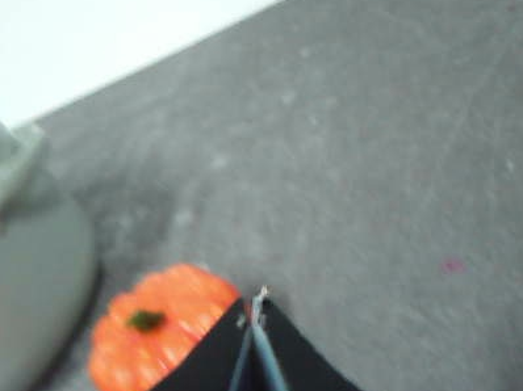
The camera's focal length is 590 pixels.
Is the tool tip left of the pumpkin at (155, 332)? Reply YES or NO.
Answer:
NO
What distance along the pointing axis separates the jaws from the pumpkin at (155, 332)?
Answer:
0.12m along the approach axis.
